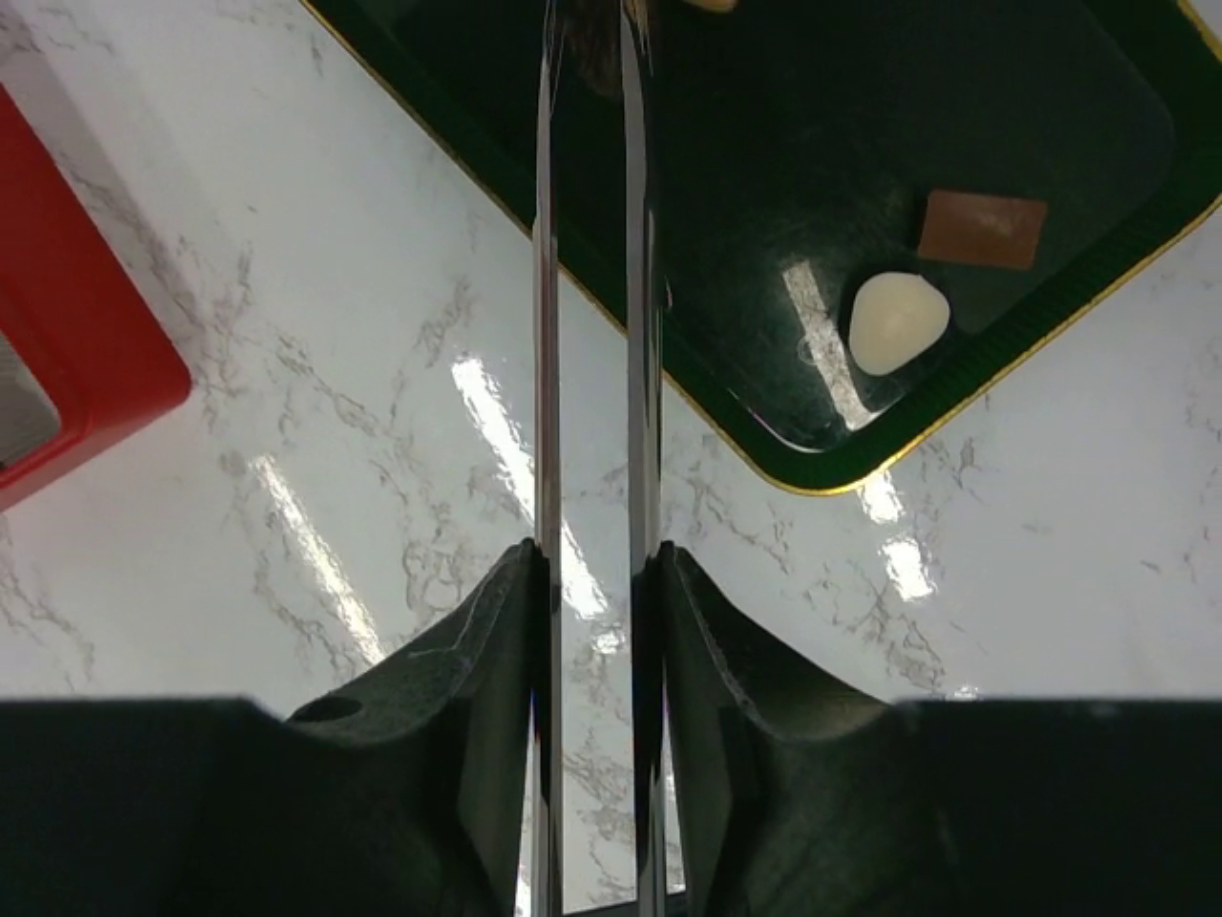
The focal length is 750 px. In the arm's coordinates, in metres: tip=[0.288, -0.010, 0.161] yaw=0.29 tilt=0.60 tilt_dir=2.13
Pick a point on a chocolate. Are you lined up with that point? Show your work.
Chocolate: at (982, 230)
Where the gripper would land, going straight down: (669, 403)
Error right in the picture ≈ 0.101 m
Error up in the picture ≈ 0.065 m
Picture right, in the arm's axes = (cos(yaw), sin(yaw)) = (cos(0.29), sin(0.29)) = (0.958, 0.286)
Picture up, in the arm's axes = (-sin(yaw), cos(yaw)) = (-0.286, 0.958)
Move = error right · picture right + error up · picture up = 0.101 · (0.958, 0.286) + 0.065 · (-0.286, 0.958) = (0.078, 0.091) m
New position = tip + move = (0.288, -0.010) + (0.078, 0.091) = (0.366, 0.081) m
Length of the move = √(0.078² + 0.091²) = 0.120 m
Lined up (within 0.02 m)? 0.120 ≥ 0.02, so no
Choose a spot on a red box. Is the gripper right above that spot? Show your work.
Red box: at (83, 333)
Where the gripper would land, going straight down: (669, 403)
Error right in the picture ≈ -0.218 m
Error up in the picture ≈ 0.029 m
Picture right, in the arm's axes = (cos(yaw), sin(yaw)) = (cos(0.29), sin(0.29)) = (0.958, 0.286)
Picture up, in the arm's axes = (-sin(yaw), cos(yaw)) = (-0.286, 0.958)
Move = error right · picture right + error up · picture up = -0.218 · (0.958, 0.286) + 0.029 · (-0.286, 0.958) = (-0.217, -0.035) m
New position = tip + move = (0.288, -0.010) + (-0.217, -0.035) = (0.071, -0.045) m
Length of the move = √((-0.217)² + (-0.035)²) = 0.220 m
Lined up (within 0.02 m)? 0.220 ≥ 0.02, so no
